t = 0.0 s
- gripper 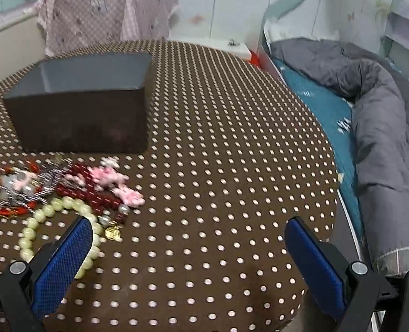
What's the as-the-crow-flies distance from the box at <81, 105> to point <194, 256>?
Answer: I'd say 146 mm.
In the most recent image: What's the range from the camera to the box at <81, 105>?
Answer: It's 171 mm away.
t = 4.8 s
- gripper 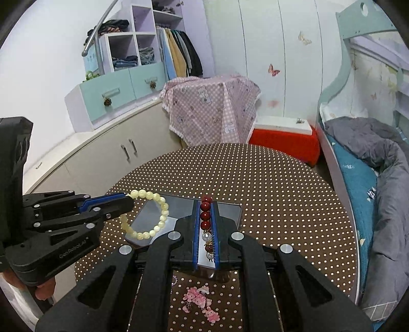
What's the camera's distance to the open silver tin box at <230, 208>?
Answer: The depth is 199 mm.
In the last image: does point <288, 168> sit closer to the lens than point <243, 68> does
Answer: yes
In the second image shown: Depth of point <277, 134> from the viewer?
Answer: 1245 mm, roughly.
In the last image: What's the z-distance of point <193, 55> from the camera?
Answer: The camera is 1229 mm from point <193, 55>.
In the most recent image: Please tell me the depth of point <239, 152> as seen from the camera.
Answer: It's 420 mm away.
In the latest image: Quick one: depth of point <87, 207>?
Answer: Point <87, 207> sits about 115 mm away.
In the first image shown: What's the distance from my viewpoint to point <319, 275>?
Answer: Its depth is about 77 mm.
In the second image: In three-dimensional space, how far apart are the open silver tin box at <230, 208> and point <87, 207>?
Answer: approx 167 mm
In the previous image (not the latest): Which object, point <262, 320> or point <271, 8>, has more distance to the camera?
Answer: That's point <271, 8>.
